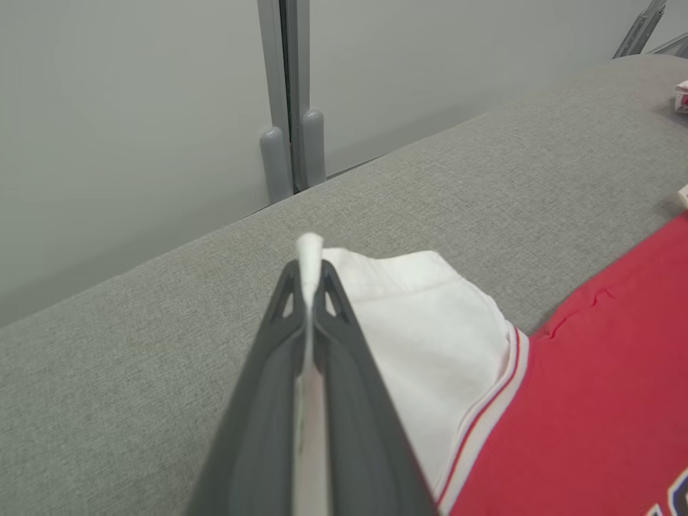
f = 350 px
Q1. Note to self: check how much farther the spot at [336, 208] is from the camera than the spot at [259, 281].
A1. around 4.4 cm

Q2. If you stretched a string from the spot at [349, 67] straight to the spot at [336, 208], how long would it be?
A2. around 36.3 cm

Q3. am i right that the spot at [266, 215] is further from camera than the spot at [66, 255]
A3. no

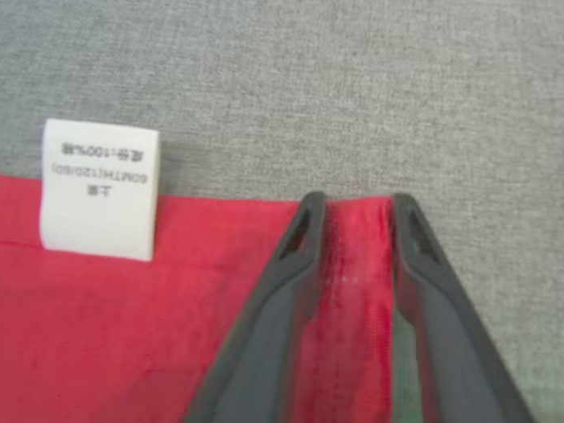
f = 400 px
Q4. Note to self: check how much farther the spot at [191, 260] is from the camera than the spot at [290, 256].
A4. around 2.4 cm

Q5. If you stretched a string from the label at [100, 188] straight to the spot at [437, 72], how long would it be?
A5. around 9.6 cm

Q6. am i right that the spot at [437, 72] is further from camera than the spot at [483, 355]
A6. yes

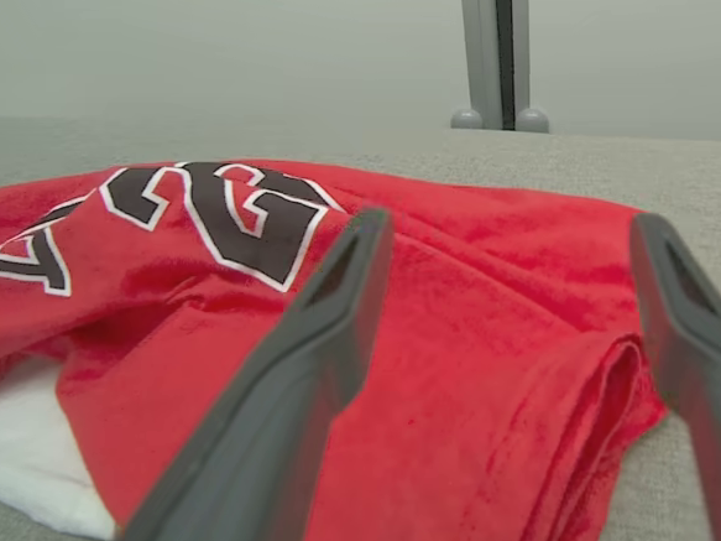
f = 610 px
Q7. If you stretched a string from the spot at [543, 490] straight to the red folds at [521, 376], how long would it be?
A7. around 3.5 cm

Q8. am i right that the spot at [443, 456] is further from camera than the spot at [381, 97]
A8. no

